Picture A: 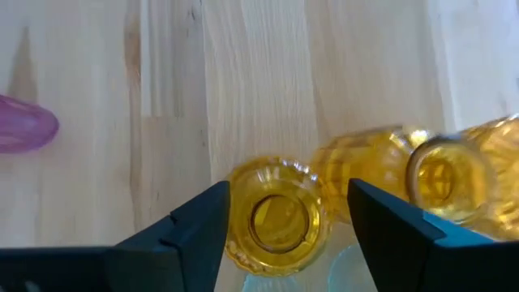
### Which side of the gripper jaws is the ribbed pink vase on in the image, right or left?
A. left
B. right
A.

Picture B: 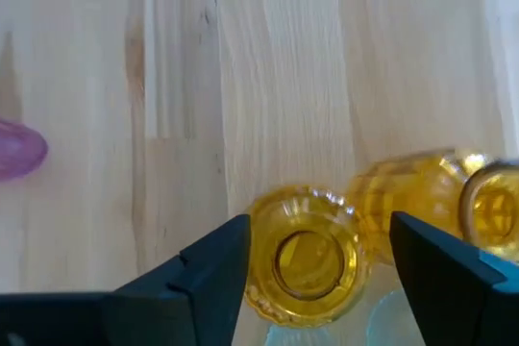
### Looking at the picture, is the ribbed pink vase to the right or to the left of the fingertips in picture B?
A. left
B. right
A.

